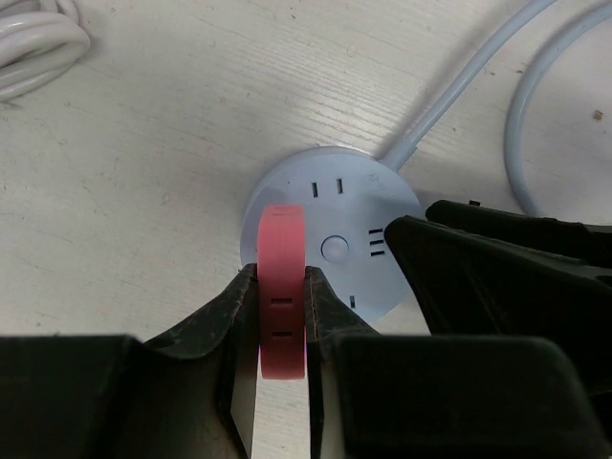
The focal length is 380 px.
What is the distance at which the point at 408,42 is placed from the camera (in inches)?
7.79

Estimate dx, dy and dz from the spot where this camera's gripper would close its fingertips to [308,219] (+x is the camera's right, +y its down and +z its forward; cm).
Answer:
(1.0, -2.4, 4.4)

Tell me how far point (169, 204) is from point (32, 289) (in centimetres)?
10.4

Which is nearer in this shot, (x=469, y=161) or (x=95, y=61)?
(x=95, y=61)

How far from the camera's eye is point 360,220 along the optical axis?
19.5 cm

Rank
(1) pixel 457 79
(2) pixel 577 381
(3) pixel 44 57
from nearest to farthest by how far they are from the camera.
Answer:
(2) pixel 577 381
(3) pixel 44 57
(1) pixel 457 79

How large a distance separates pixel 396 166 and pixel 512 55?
85mm

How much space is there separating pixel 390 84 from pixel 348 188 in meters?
0.065

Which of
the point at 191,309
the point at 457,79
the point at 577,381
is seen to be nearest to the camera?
the point at 577,381

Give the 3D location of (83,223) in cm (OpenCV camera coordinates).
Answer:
(-12.6, -0.6, 21.8)

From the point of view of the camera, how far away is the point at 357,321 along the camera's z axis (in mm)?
89

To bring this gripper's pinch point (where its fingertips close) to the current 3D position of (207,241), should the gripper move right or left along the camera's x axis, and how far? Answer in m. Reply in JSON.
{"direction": "left", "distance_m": 0.050}

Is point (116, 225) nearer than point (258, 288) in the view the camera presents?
No

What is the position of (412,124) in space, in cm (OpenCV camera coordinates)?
(6.4, -6.1, 21.1)

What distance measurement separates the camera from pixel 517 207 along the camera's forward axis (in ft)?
0.750

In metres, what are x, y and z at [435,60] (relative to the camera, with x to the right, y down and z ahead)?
(0.074, -0.093, 0.201)

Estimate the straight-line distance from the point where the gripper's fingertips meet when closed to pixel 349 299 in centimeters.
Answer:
7.2

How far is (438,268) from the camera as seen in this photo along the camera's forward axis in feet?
0.503

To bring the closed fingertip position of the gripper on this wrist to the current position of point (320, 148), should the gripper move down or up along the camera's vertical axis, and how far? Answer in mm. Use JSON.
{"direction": "up", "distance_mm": 63}

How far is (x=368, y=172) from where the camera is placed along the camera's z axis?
7.40 inches

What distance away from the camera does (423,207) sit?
0.226 meters

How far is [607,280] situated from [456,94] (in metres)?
0.131

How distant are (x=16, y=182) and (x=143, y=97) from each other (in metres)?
0.088

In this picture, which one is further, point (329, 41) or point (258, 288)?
point (329, 41)

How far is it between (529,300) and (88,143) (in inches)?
8.75

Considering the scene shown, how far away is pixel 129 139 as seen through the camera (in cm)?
20.5

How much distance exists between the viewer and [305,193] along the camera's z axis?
0.620 feet
